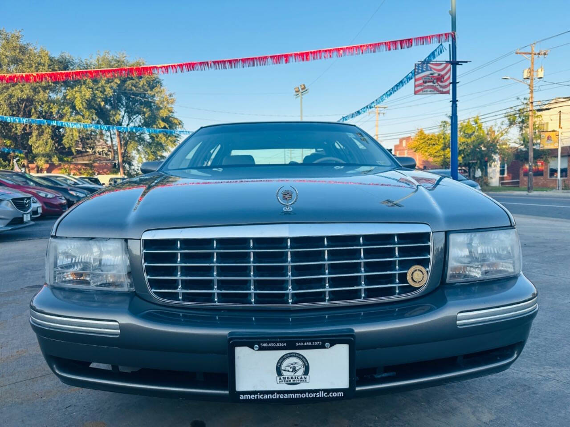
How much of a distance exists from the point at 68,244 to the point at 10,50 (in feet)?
111

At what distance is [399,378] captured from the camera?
4.99 feet

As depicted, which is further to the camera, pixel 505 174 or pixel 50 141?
pixel 505 174

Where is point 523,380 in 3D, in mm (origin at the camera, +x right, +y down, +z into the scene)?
(1209, 844, 2199)

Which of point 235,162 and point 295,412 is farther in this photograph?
point 235,162

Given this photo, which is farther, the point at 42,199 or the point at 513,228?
the point at 42,199

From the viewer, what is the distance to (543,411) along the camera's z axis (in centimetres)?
190

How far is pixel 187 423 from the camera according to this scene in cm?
183

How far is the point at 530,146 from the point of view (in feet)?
91.9

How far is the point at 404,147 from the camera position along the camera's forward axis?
6869 centimetres

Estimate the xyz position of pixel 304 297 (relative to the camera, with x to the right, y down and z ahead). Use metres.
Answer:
(0.07, 0.30, 1.57)

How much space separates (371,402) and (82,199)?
5.34 ft

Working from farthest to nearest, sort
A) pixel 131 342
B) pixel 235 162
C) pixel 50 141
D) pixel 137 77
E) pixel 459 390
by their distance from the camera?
pixel 137 77
pixel 50 141
pixel 235 162
pixel 459 390
pixel 131 342

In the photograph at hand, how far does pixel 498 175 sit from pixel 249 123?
4508cm

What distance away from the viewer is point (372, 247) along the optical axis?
1.57 meters

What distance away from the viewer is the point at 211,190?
189 cm

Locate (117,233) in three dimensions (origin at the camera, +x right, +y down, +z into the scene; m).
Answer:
(-0.63, 0.07, 1.63)

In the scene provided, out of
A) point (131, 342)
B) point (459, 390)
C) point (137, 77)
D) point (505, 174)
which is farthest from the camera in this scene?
point (505, 174)

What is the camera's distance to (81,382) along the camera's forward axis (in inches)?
63.0

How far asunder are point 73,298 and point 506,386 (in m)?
2.02

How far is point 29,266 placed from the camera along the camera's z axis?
5.18m

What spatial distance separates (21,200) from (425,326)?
7.93 meters

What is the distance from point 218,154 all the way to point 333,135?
0.83 metres
